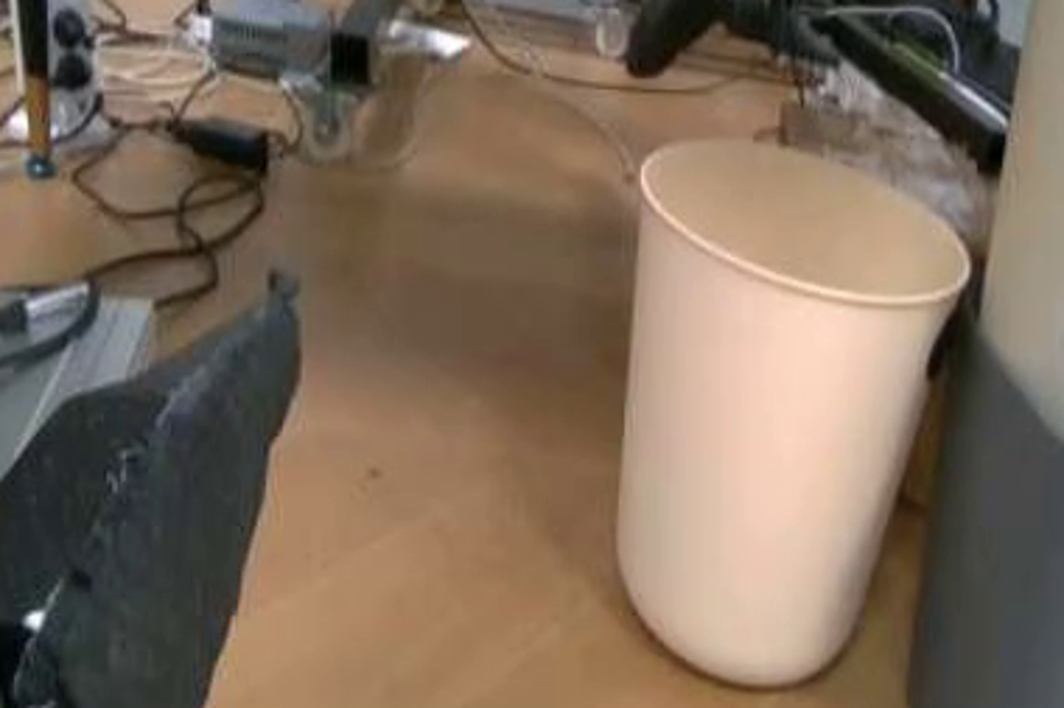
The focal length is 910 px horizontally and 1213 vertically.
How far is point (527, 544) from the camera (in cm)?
73.7
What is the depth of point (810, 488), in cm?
57.1
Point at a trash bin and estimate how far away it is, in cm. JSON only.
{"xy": [805, 323], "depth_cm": 53.3}
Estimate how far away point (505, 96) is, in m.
1.65
